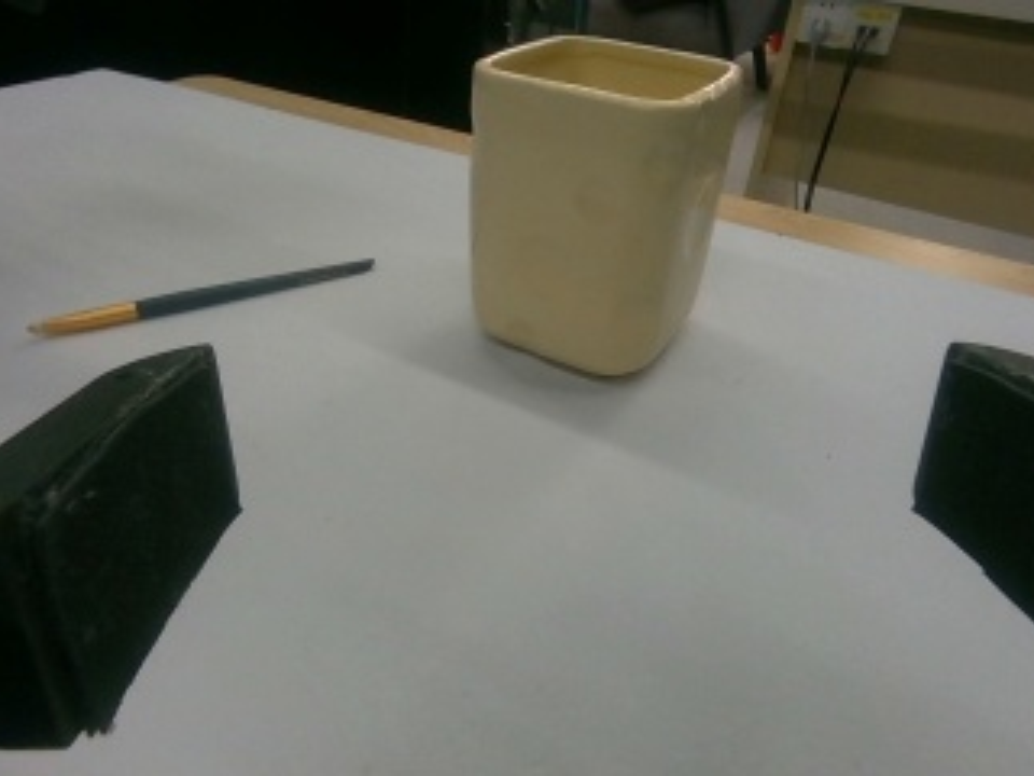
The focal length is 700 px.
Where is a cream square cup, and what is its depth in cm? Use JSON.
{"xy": [605, 114], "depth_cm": 22.2}
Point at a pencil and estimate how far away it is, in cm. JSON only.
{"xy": [121, 315], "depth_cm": 30.1}
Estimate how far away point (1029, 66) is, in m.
1.194
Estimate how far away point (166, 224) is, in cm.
38.7
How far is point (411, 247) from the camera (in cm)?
37.6
